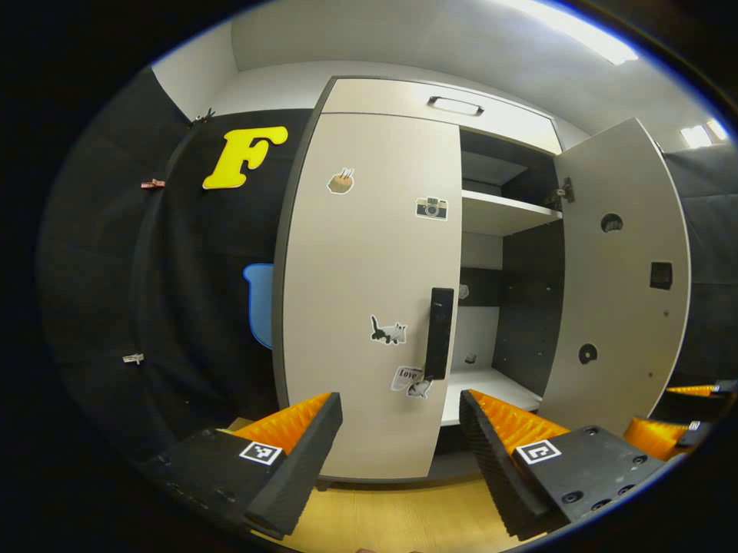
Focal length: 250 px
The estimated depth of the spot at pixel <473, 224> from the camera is 55.6 cm.
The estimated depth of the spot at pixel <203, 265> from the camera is 70.4 cm.
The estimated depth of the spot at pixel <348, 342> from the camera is 34.2 cm.
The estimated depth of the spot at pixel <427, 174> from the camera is 35.0 cm.
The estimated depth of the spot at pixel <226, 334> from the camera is 71.6 cm.
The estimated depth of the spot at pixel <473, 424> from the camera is 9.8 cm.
